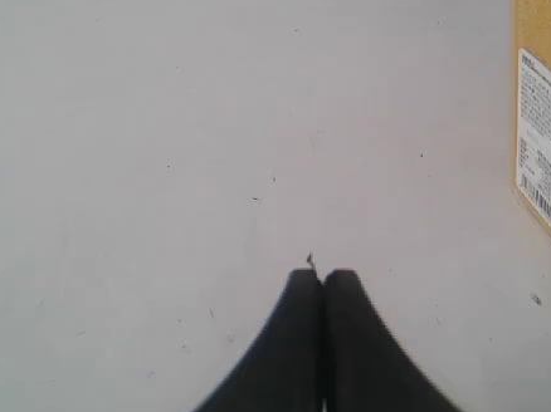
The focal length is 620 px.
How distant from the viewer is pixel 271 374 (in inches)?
3.24

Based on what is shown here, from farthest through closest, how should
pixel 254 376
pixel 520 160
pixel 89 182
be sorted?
1. pixel 89 182
2. pixel 520 160
3. pixel 254 376

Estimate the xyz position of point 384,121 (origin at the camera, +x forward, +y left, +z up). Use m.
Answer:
(0.363, -0.065, 0.050)

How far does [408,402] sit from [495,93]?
0.316 metres

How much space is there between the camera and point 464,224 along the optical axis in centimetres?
29.7

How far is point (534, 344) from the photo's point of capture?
246 millimetres

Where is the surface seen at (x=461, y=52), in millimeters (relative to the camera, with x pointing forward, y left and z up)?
(393, -121, 101)

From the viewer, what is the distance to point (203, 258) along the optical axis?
322 millimetres

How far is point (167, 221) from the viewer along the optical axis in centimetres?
34.9

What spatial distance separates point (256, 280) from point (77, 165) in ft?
0.551

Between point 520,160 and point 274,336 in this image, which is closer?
point 274,336

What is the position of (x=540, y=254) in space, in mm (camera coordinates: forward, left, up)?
(274, -118, -22)

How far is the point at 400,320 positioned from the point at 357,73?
0.192m

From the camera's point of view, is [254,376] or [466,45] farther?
[466,45]

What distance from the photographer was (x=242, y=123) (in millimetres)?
394

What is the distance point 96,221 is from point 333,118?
0.151 m

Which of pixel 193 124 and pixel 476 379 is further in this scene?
pixel 193 124

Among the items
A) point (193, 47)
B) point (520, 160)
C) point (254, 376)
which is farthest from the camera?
point (193, 47)

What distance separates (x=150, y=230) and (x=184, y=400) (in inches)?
4.25

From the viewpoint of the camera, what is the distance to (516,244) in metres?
0.281

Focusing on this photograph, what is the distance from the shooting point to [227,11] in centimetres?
50.2

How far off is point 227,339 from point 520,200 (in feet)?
0.500

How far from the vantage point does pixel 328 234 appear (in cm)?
31.3
